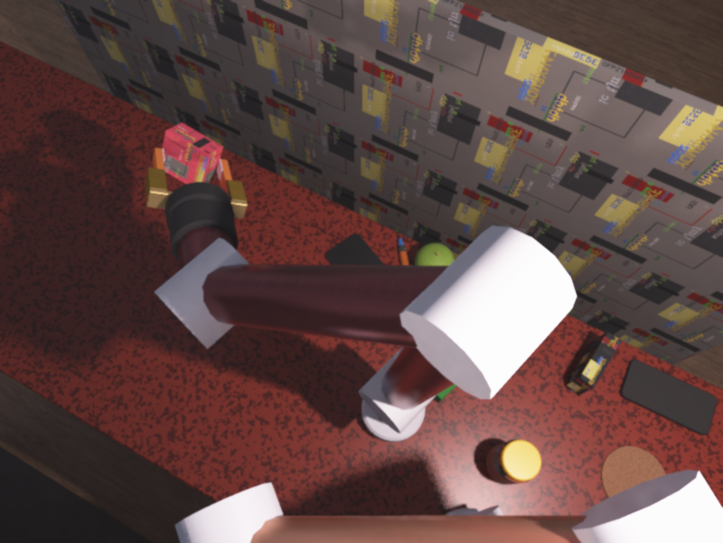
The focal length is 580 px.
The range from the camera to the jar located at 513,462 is 82.7 cm.
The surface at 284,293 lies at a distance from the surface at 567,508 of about 67.4 cm.
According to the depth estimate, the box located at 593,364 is 91.5 cm from the camera.
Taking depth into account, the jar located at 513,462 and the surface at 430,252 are 36.1 cm apart.
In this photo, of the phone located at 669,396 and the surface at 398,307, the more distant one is the phone located at 669,396.
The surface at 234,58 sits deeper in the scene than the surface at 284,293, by 74.2 cm.
